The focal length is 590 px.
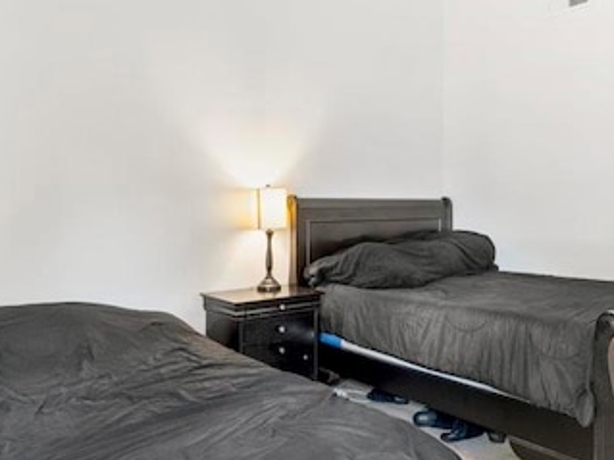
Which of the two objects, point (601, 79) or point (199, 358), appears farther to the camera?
point (601, 79)

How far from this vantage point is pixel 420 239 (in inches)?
169

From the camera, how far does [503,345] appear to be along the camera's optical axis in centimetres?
265

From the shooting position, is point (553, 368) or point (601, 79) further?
point (601, 79)

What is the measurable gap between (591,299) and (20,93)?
3.04 metres

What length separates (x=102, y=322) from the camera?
2.61 metres

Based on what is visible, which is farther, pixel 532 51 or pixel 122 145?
pixel 532 51

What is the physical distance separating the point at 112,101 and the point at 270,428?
6.94ft

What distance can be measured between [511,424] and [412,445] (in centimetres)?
126

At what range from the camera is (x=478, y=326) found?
2788 mm

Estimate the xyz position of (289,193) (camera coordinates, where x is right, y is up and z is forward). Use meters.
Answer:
(-0.11, 0.25, 3.95)

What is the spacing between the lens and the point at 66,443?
1722 mm

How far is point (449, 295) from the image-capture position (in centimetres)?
332

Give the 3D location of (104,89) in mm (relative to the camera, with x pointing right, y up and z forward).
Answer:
(-1041, 732, 3128)

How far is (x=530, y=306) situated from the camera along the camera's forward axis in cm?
286

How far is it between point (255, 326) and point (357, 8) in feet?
8.04

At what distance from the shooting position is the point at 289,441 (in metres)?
1.59

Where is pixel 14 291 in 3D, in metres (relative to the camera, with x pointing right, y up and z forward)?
(-1.37, -0.29, 2.89)

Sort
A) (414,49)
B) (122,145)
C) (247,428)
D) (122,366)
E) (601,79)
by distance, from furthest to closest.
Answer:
1. (414,49)
2. (601,79)
3. (122,145)
4. (122,366)
5. (247,428)

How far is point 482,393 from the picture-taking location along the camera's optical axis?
2795 millimetres

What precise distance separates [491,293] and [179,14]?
93.6 inches

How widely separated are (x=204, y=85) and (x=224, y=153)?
41cm

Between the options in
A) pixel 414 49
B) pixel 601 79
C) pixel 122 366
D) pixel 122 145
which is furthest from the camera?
pixel 414 49
